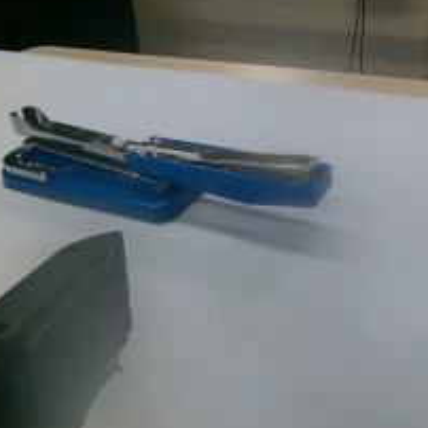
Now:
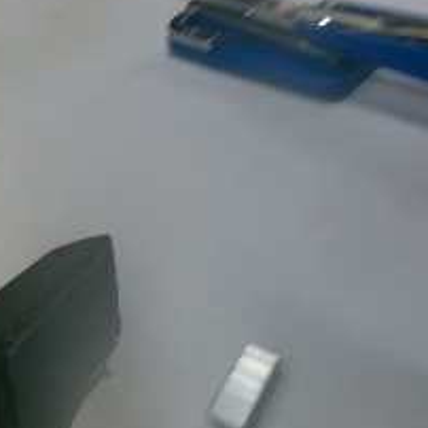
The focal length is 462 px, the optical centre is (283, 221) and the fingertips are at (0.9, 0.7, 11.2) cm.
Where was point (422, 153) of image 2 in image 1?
[243, 260]
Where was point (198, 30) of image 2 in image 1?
[34, 163]
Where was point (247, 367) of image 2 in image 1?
out of view
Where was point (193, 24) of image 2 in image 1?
[30, 158]
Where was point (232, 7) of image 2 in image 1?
[69, 143]
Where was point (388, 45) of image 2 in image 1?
[208, 170]
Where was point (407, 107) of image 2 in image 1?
[230, 223]
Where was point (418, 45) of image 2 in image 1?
[230, 172]
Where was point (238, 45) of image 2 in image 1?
[73, 177]
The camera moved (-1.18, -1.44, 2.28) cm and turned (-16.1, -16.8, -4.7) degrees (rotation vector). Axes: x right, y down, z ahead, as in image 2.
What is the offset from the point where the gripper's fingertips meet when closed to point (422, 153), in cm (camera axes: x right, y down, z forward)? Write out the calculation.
In image 1: (243, 260)
Lens distortion: small
With the camera's turn undone = (243, 260) rotated by (16.1, 16.8, 4.7) degrees = (384, 130)
Parallax in x = 384 - 422 = -38 px
Pixels from centre = 384 - 283 = 101 px
Depth = (focal length × move right - pixels from centre × move ahead) / parallax = (462 × (-1.18) - 101 × 2.28) / (-38) = (-545.16 - 230.28) / (-38) = -775.44 / (-38) = 20.4 cm
Right of the camera = (x - centre x) × depth / focal length = (422 - 283) × 20.4 / 462 = 6.1 cm
Down from the camera = (y - centre y) × depth / focal length = (153 - 221) × 20.4 / 462 = -3.0 cm
Offset = (right, down, depth) - fingertips = (6.1, -3.0, 20.4) - (0.9, 0.7, 11.2) = (5.2, -3.7, 9.2) cm
Would closing now pinch that exact spot? no
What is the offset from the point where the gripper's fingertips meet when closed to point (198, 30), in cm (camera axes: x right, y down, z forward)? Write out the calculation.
In image 1: (34, 163)
Lens distortion: small, but there's too little parallax to triangulate reliably
Depth by eye ≈ 26.8 cm
Right of the camera = (x - centre x) × depth / focal length = (198 - 283) × 26.8 / 462 = -4.9 cm
Down from the camera = (y - centre y) × depth / focal length = (30 - 221) × 26.8 / 462 = -11.1 cm
Offset = (right, down, depth) - fingertips = (-4.9, -11.1, 26.8) - (0.9, 0.7, 11.2) = (-5.8, -11.8, 15.6) cm
Would closing now pinch that exact spot? no
